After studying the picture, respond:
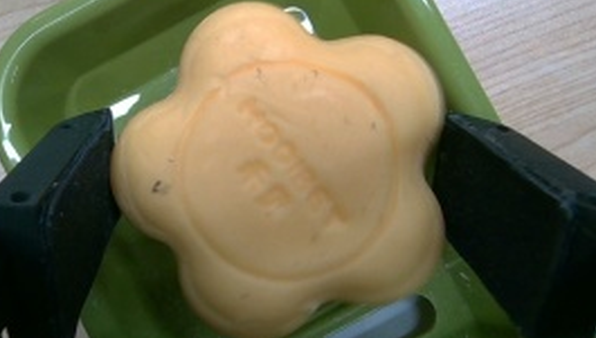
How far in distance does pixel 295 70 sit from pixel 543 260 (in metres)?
0.044

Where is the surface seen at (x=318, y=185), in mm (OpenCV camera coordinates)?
(3, 2, 76)

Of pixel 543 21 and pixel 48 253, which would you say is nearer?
pixel 48 253

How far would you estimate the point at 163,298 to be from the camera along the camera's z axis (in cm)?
10.7

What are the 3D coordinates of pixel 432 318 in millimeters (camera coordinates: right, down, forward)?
(33, 37, 131)

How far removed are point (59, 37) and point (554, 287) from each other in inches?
3.88

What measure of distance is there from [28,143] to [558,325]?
3.77 inches

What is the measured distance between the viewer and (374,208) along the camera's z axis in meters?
0.077

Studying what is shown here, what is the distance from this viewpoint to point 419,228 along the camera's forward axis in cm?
7.9

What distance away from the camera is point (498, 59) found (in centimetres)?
14.0

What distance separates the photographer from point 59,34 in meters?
0.095

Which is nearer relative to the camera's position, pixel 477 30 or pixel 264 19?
pixel 264 19

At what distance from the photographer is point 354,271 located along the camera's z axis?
0.254 feet

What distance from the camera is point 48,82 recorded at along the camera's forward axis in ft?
0.334

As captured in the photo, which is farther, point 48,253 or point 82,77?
point 82,77

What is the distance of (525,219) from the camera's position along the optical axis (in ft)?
0.250

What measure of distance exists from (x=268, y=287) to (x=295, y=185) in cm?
1.6

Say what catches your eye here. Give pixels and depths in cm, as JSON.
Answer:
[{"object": "green soap dish", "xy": [88, 59], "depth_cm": 10.9}, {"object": "orange flower-shaped soap", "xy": [280, 165], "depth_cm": 7.5}]
